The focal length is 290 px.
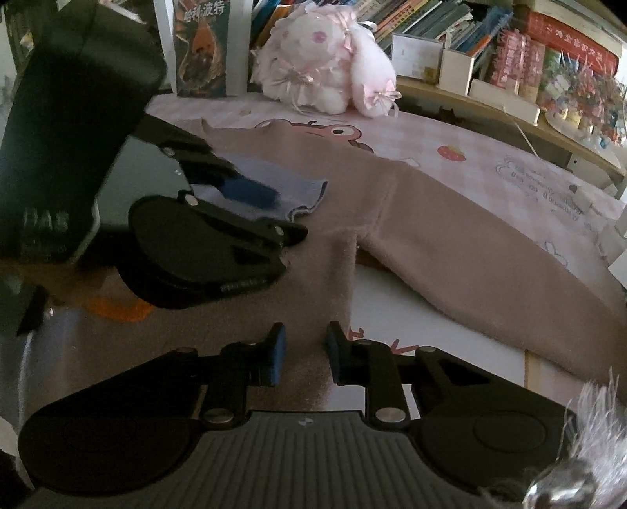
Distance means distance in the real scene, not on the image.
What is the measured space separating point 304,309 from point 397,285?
73mm

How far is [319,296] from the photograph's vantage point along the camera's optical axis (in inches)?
6.44

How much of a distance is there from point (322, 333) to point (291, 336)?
16 mm

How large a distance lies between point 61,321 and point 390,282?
251mm

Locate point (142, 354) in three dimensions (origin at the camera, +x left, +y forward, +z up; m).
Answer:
(0.099, 0.155, -0.058)

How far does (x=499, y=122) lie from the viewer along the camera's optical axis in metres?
0.347

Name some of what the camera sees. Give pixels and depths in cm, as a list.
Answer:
- pink cartoon tablecloth [490,157]: 31.0 cm

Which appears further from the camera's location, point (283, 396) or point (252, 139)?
point (252, 139)

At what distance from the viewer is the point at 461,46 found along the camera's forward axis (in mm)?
330

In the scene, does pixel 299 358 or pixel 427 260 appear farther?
pixel 427 260

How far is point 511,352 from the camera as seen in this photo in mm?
151

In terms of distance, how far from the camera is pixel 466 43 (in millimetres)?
323

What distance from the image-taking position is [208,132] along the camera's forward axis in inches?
13.58

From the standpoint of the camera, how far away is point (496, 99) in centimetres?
33.0

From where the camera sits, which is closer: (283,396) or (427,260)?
(283,396)

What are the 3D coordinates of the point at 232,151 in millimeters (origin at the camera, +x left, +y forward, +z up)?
(73, 283, 113)

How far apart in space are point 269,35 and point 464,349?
1.919 feet

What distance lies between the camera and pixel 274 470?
0.134 ft
